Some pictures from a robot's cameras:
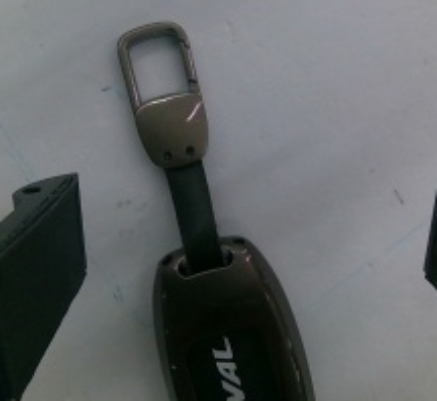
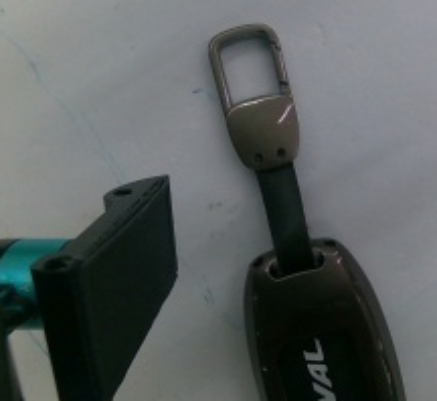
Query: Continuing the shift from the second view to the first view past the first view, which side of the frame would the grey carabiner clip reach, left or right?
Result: left
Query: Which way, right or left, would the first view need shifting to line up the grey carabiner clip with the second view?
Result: right
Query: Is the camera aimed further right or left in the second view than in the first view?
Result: left
